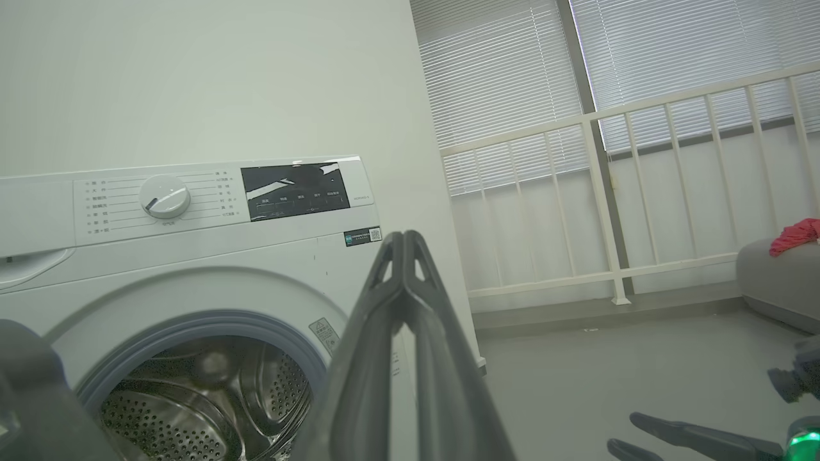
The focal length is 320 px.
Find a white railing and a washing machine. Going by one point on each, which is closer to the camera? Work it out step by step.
White railing: pixel (616, 274), depth ≈ 153.4 cm
Washing machine: pixel (183, 267), depth ≈ 40.0 cm
Depths: 40.0 < 153.4
Answer: washing machine
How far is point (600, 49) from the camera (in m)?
1.510
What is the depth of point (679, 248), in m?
1.483
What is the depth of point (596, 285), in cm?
164.7
